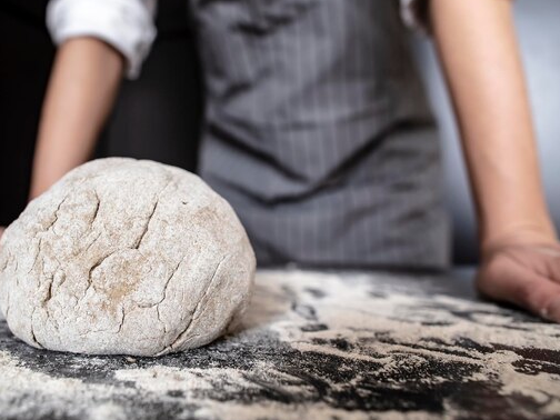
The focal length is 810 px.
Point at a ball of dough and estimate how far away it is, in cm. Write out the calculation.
Pixel: (125, 262)
Endpoints: (0, 271), (251, 251)
Apparent size = √((251 - 0)² + (271 - 251)²) = 252 px
Real size ≈ 17.5 cm
Depth = focal length · real size / apparent size = 810 · 17.5 / 252 = 56.2 cm
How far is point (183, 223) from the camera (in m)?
0.566
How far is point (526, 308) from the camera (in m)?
0.672
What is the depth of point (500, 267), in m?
0.701
